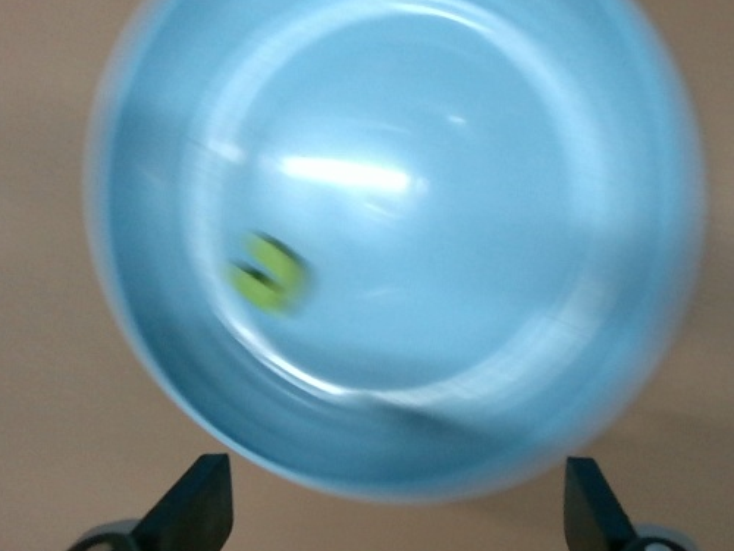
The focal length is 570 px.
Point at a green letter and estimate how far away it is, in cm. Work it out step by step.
Location: (270, 272)
Opposite edges: (252, 303), (286, 246)
Size in pixels = √((286 - 252)² + (303 - 246)²) = 66 px
Actual size ≈ 2.5 cm
Distance from the camera = focal length · actual size / size in pixels = 570 · 2.5 / 66 = 21.6 cm
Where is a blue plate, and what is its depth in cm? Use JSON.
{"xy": [634, 135], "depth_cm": 18.6}
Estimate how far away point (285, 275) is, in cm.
21.2
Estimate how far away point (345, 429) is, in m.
0.212
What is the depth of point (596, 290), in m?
0.196
